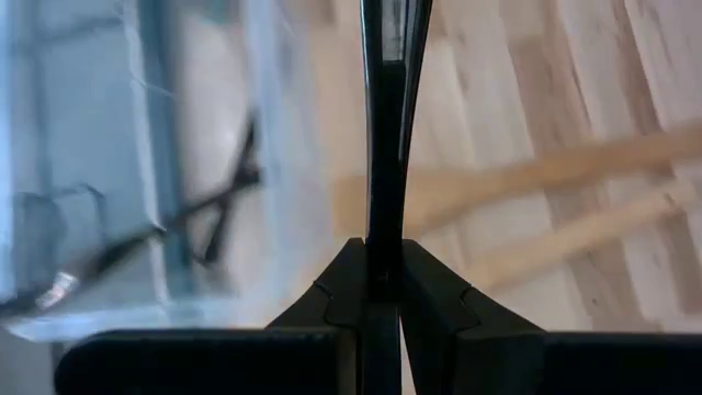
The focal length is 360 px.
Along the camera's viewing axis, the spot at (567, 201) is 0.28 m out.
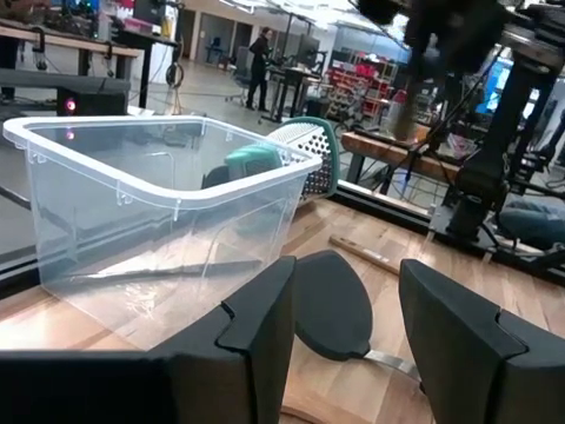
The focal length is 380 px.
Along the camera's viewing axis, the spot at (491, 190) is 0.65 m out.
